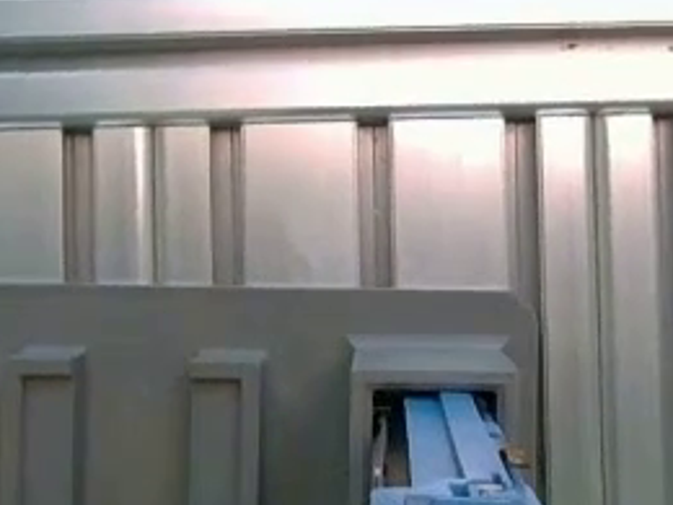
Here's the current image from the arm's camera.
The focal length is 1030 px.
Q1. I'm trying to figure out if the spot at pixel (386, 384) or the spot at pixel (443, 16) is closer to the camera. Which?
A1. The spot at pixel (386, 384) is closer.

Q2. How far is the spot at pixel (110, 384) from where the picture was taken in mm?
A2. It's 270 millimeters away.

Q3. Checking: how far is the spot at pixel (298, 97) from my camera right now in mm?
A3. The spot at pixel (298, 97) sits about 275 millimeters away.

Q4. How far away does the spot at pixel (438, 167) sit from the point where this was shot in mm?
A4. Approximately 274 millimeters.

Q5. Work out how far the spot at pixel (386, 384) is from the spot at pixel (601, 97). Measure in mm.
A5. Close to 101 millimeters.

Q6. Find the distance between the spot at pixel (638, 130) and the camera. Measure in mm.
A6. The camera is 271 millimeters from the spot at pixel (638, 130).

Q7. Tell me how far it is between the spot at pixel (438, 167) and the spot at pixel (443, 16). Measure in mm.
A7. approx 40 millimeters

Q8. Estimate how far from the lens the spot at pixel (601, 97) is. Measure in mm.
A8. Looks like 271 millimeters.

